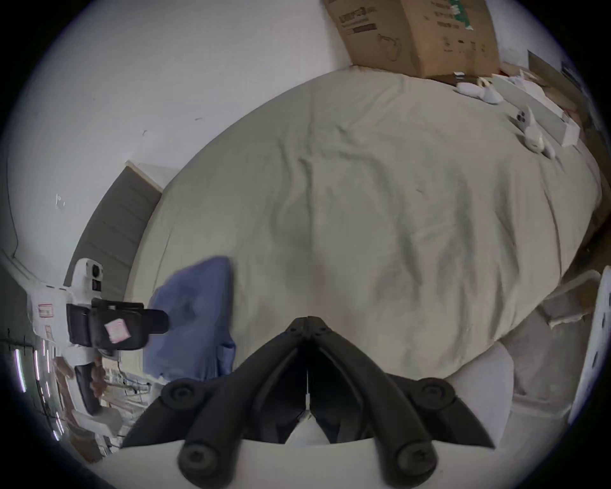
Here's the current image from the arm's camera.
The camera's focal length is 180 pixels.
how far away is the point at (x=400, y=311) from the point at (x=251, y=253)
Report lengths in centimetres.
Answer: 20.4 cm
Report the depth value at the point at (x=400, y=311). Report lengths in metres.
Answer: 0.140 m
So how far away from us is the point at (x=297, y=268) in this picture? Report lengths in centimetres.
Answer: 20.8 cm
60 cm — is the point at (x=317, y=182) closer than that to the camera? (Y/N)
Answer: Y
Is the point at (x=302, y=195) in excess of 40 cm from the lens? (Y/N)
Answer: N
